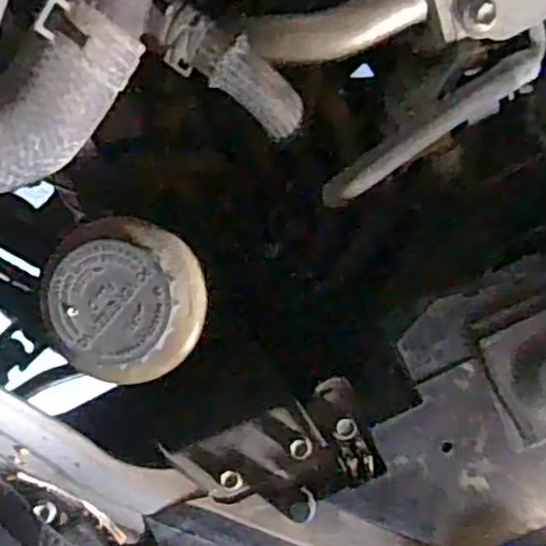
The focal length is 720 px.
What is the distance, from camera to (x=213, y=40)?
1.234 feet

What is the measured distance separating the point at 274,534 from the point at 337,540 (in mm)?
35

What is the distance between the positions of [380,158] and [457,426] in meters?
0.14

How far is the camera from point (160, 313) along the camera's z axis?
1.198 ft

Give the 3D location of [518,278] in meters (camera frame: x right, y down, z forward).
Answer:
(0.124, 0.004, 0.374)

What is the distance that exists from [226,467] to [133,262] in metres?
0.12

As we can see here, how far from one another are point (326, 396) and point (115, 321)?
0.12m

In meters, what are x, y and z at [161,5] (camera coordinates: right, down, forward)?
(-0.054, -0.125, 0.374)

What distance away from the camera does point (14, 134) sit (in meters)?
0.36

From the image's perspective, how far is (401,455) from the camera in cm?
37.1

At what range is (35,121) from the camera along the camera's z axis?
0.36m

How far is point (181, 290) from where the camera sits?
0.38 metres

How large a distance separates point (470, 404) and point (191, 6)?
0.24 metres

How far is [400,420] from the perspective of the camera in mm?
372

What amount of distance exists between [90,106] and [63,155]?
2.8 centimetres

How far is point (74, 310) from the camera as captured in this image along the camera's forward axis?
367mm

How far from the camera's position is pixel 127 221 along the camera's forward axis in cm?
40.3

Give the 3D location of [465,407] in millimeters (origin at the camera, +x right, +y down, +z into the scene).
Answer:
(100, 71, 373)
